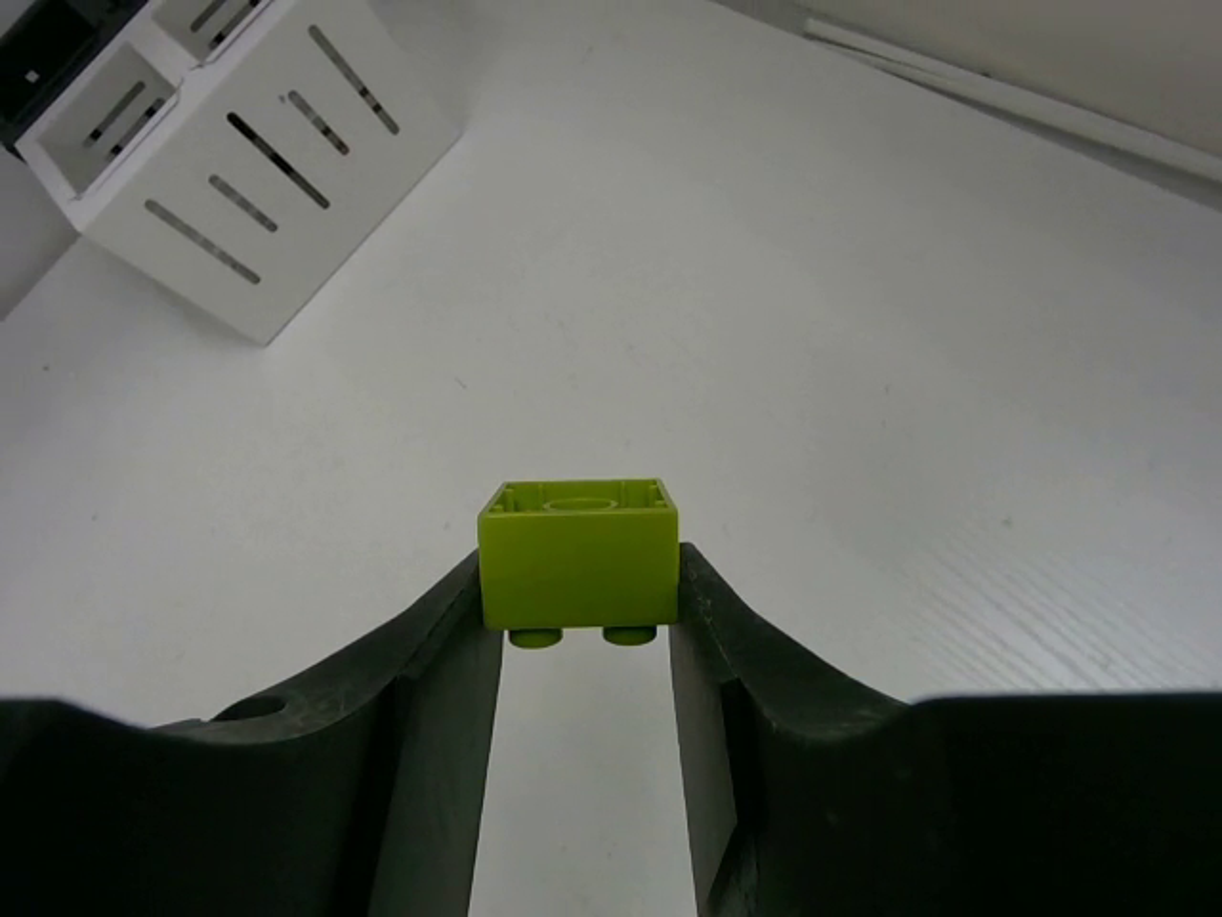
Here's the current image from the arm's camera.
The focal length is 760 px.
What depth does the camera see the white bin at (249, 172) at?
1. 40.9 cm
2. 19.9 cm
1.
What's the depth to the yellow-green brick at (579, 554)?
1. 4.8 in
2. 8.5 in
1.
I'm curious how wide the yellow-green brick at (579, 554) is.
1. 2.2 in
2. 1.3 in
2.
